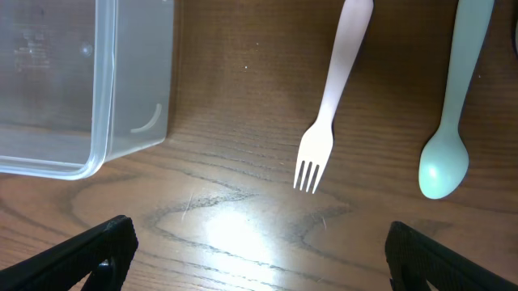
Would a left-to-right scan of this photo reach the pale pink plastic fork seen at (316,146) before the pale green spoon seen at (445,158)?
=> yes
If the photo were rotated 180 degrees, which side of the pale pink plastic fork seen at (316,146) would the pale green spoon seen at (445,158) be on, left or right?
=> left
